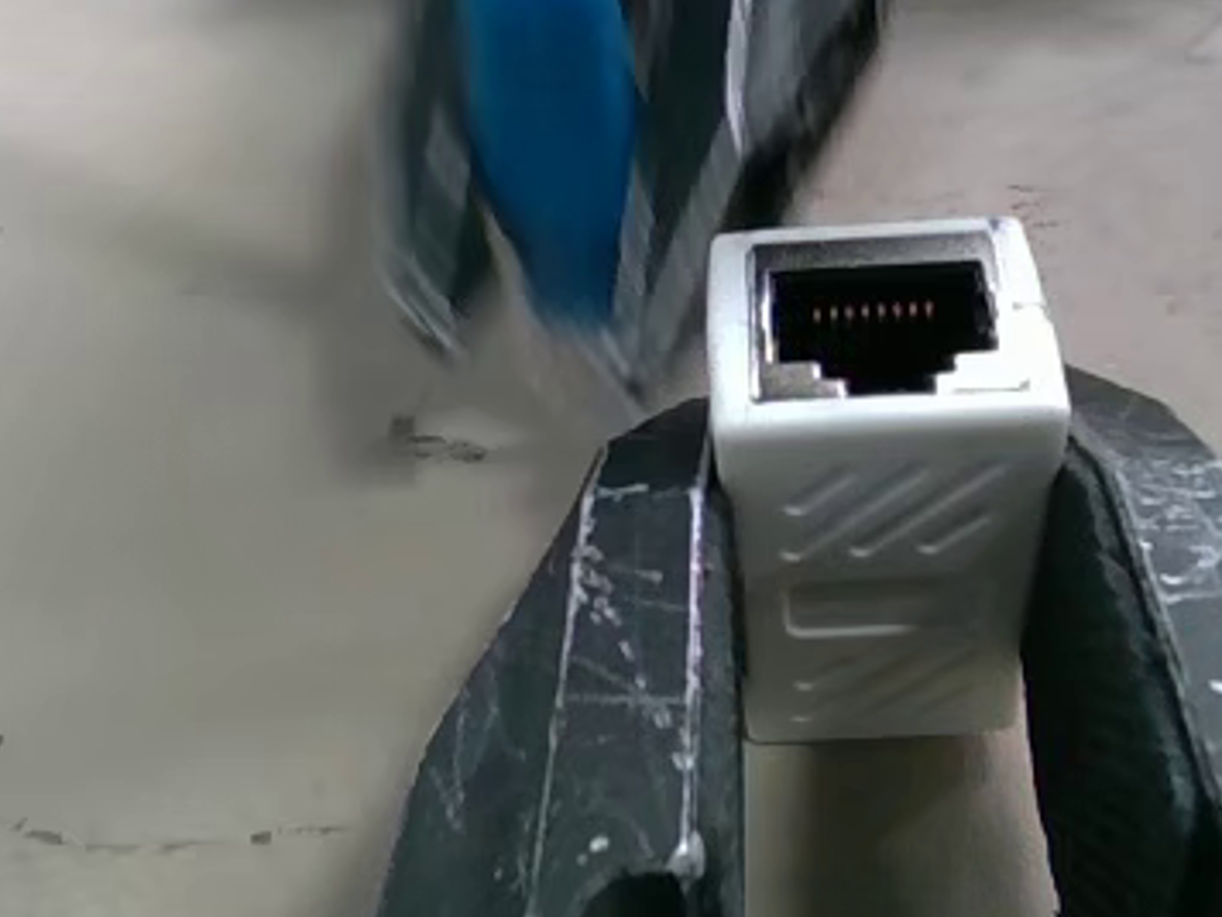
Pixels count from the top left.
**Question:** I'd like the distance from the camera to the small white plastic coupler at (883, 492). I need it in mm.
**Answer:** Measured from the camera, the small white plastic coupler at (883, 492) is 78 millimeters away.

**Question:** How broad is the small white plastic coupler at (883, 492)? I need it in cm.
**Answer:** Measured across, the small white plastic coupler at (883, 492) comes to 1.9 centimeters.

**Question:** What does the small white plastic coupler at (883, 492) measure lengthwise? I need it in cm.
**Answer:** Judging from the image, the small white plastic coupler at (883, 492) is about 3.5 centimeters long.

